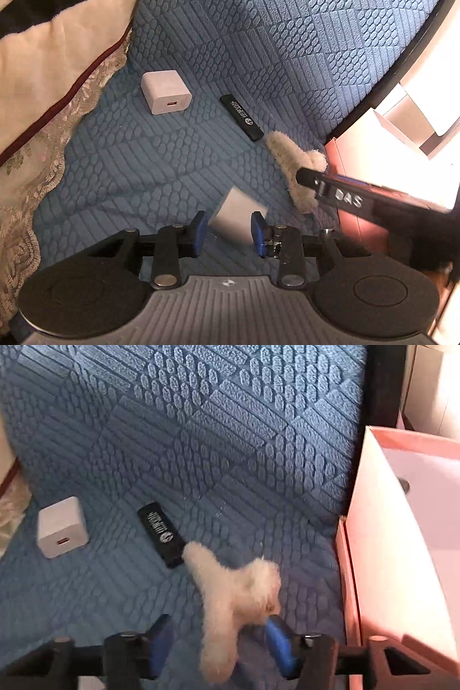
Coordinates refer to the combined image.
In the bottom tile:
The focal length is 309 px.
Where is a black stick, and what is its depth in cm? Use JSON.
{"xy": [160, 535], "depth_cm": 24.7}
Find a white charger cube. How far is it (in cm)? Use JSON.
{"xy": [63, 527], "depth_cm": 24.3}
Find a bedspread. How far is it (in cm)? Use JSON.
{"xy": [194, 418], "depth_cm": 21.3}
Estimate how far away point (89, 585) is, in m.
0.227
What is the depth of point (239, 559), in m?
0.232
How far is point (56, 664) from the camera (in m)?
0.071
